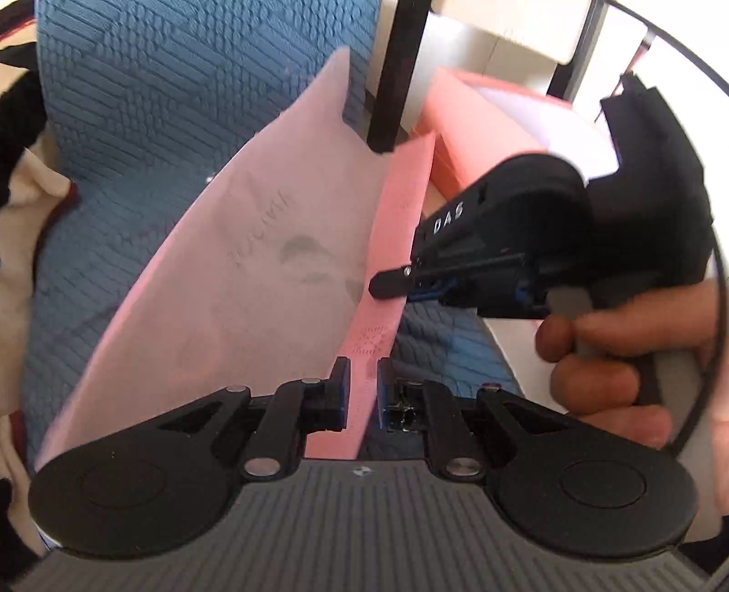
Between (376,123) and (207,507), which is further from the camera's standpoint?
(376,123)

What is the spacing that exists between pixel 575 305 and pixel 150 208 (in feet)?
1.253

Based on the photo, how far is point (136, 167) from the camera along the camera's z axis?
325mm

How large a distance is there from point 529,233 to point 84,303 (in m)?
0.330

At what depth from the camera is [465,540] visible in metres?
0.041

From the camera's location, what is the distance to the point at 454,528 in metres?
0.043

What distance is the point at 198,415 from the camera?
79 mm

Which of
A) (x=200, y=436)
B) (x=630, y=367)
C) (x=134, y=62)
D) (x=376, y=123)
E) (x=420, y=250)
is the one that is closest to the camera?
(x=200, y=436)

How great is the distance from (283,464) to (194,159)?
411 millimetres

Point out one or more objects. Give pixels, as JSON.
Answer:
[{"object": "blue textured mat", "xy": [136, 136]}, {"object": "salmon-pink strip", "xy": [389, 240]}]

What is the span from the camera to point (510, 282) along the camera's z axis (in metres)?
0.127

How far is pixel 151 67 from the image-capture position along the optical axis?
228 millimetres

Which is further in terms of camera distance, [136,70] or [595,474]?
[136,70]

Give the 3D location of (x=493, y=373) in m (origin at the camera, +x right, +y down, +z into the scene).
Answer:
(0.114, 0.070, 0.281)

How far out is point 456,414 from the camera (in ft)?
0.267

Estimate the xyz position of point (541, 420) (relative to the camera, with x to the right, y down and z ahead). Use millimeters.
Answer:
(47, 33, 76)

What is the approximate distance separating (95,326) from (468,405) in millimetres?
286

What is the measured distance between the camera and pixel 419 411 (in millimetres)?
97
